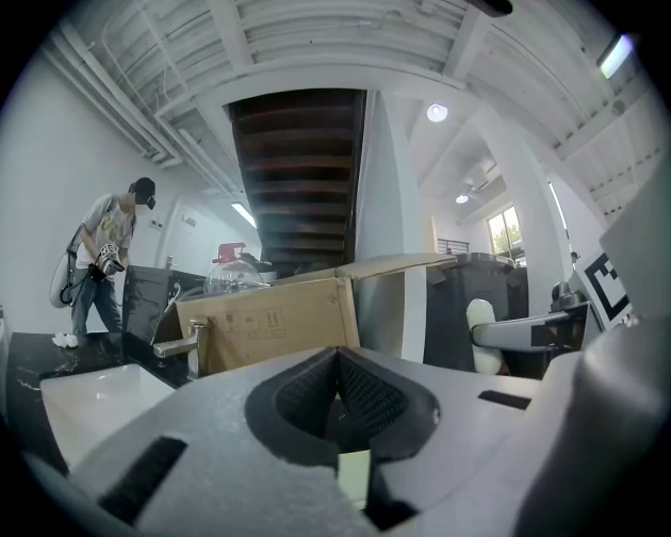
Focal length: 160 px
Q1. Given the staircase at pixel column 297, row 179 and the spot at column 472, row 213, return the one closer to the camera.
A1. The closer one is the staircase at pixel column 297, row 179.

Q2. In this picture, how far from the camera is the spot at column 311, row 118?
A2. That's 1.20 m.

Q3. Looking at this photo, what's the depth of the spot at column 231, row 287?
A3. Its depth is about 0.52 m.

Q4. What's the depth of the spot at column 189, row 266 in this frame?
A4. It's roughly 2.15 m from the lens.

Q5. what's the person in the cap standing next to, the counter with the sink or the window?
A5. the counter with the sink

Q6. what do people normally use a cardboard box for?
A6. packing, storing or shipping things

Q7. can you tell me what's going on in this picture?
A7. a fisheye view from a gripper shows an open cardboard box near a sink in a white-walled room, with a person in a dark cap standing off to the left under exposed ceiling beams and pipes.

